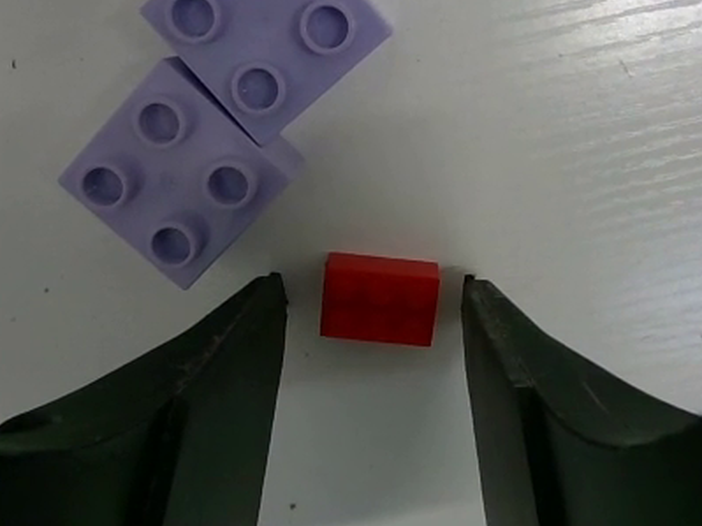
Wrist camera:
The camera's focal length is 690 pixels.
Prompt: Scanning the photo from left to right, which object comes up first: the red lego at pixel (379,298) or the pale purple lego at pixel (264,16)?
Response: The pale purple lego.

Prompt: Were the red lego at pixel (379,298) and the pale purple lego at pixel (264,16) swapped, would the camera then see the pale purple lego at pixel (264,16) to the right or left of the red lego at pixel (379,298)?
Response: Right.

